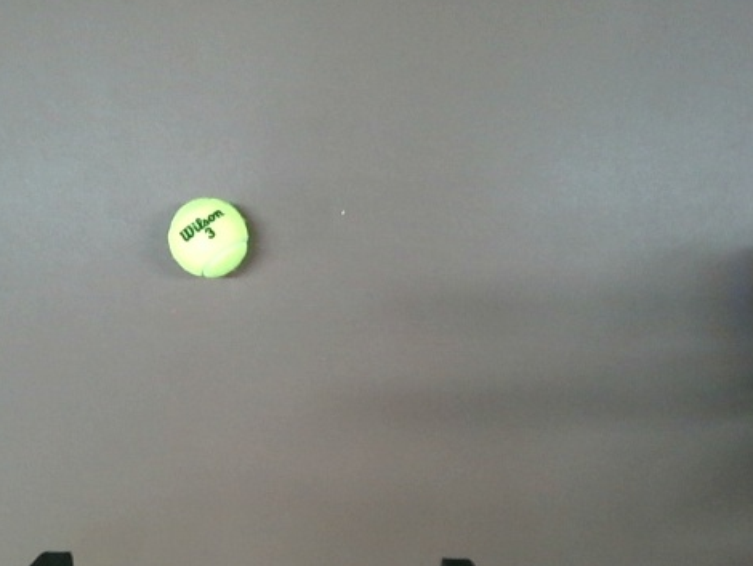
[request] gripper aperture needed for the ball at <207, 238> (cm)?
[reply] 6.7 cm
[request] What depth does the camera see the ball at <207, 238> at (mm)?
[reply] 522 mm
